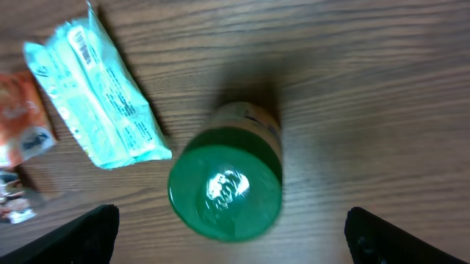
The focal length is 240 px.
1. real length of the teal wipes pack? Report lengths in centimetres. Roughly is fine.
12
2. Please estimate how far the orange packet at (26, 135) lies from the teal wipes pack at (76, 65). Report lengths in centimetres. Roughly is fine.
9
